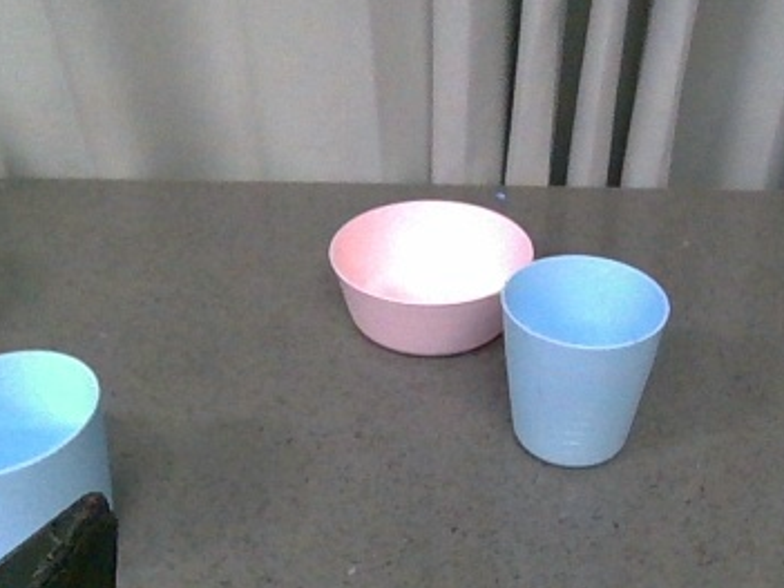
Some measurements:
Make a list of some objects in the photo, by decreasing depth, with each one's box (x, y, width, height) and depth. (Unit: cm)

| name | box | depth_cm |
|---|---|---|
| pink bowl | [328, 201, 206, 154] | 57.1 |
| light blue cup | [503, 255, 167, 212] | 45.1 |

